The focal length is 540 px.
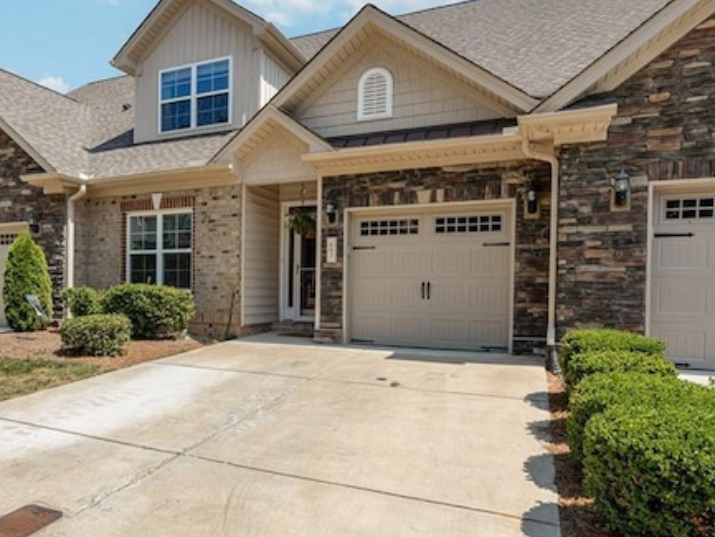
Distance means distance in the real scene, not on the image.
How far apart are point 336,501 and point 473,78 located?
23.7ft

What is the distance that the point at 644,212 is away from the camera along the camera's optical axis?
791 centimetres

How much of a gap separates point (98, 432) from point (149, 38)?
10555 millimetres

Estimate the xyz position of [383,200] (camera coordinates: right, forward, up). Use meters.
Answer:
(0.44, 9.70, 1.22)

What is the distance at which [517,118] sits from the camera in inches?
323

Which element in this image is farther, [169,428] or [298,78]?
[298,78]

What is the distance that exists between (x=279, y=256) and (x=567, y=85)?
6.66 metres

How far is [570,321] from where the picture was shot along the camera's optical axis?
817 cm

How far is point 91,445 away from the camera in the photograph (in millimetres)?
4546

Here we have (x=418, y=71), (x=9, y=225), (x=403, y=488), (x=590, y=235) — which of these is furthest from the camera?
(x=9, y=225)

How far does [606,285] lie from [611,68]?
9.81 ft

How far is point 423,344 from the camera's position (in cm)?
976

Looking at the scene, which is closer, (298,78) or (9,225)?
(298,78)

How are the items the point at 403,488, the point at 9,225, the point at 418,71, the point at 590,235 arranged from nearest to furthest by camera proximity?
the point at 403,488
the point at 590,235
the point at 418,71
the point at 9,225

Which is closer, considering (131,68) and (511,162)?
(511,162)

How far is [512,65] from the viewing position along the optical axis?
396 inches

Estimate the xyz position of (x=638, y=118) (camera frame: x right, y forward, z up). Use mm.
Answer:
(3846, 7912, 2096)

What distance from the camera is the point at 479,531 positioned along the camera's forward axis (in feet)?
11.1

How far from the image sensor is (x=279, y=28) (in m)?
11.7

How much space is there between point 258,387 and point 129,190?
7.09 m

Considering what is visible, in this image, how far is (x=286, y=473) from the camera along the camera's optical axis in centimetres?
410

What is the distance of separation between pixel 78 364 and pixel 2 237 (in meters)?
6.78

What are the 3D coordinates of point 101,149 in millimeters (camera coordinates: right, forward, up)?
(-6478, 12911, 3014)
